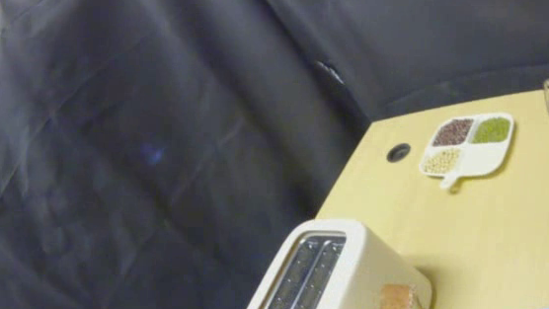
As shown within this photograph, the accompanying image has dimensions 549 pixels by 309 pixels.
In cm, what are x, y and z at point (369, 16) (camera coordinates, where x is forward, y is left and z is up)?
(71.7, -19.8, 39.9)

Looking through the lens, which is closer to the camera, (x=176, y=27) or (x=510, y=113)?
(x=510, y=113)

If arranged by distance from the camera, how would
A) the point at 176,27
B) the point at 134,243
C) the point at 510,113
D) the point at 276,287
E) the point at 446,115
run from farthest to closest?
the point at 176,27
the point at 134,243
the point at 446,115
the point at 510,113
the point at 276,287

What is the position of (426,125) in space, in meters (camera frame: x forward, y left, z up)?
(0.608, -0.302, 0.074)

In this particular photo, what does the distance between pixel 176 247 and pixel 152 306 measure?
0.581ft

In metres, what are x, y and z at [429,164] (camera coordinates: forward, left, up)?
(0.491, -0.253, -0.015)

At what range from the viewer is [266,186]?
2.739ft

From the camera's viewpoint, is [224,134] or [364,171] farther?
[224,134]

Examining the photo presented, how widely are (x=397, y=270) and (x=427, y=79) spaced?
2.106 feet

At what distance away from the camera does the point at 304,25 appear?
2.766 feet

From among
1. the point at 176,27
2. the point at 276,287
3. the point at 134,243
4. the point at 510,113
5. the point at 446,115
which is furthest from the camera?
the point at 176,27

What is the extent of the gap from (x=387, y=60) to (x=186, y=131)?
54.1 centimetres

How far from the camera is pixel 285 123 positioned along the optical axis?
0.890m

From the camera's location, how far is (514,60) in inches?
21.64

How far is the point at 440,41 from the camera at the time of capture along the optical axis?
25.48 inches

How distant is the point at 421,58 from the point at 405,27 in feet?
0.335

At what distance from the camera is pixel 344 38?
812mm

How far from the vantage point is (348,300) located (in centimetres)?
22.8

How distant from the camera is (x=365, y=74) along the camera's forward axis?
852 millimetres

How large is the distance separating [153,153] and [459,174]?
25.78 inches

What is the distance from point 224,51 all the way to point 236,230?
0.534m

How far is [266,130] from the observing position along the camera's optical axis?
881 mm

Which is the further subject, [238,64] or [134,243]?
[238,64]
